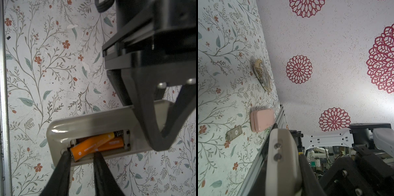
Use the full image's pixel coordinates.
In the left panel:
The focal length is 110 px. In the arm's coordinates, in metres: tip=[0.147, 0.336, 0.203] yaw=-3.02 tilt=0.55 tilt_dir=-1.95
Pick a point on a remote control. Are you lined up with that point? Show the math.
Remote control: pixel (96, 122)
Going straight down, the gripper lands at: (81, 158)
Gap right in the image ≈ 0.013 m
Gap up in the image ≈ 0.030 m
Image right, in the arm's axes = (cos(yaw), sin(yaw)) = (cos(-3.02), sin(-3.02)) = (-0.993, -0.121)
Image up, in the arm's axes = (-sin(yaw), cos(yaw)) = (0.121, -0.993)
Move = gap right × image right + gap up × image up = 0.013 × (-0.993, -0.121) + 0.030 × (0.121, -0.993) = (-0.009, -0.031) m
Target = tip + move = (0.147, 0.336) + (-0.009, -0.031) = (0.138, 0.305) m
Length of the move = √((-0.009)² + (-0.031)²) = 0.032 m
Lined up (within 0.02 m)? 0.032 ≥ 0.02, so no
